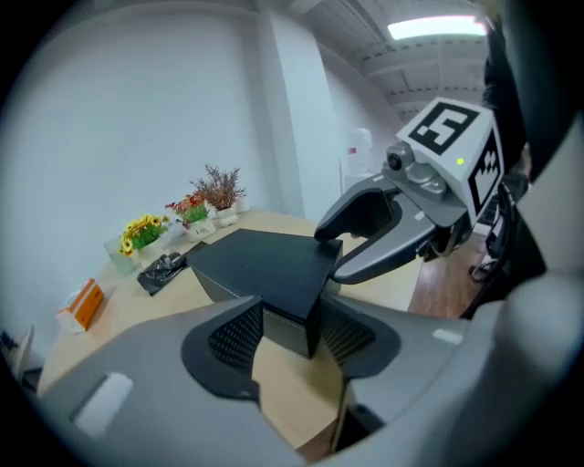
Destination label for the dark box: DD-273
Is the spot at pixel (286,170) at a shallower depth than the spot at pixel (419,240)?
No
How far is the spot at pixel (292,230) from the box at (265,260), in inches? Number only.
12.9
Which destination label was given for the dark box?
DD-273
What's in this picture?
A wrist-camera view of two robotic grippers at a dark box on a light wood table, with potted flowers behind it.
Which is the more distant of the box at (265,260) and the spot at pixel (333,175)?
spot at pixel (333,175)
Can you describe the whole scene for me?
A fisheye view shows a light wood table against a white wall, with a dark box between gray gripper fingers in the foreground and a second gripper carrying black-and-white markers at the right. Small potted flowers, a black item and an orange and white box sit on the table. A ceiling light is on at the top right.
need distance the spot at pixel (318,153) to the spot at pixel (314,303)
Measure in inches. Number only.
44.7
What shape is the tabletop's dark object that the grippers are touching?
It's a flat-topped rectangular box shape.
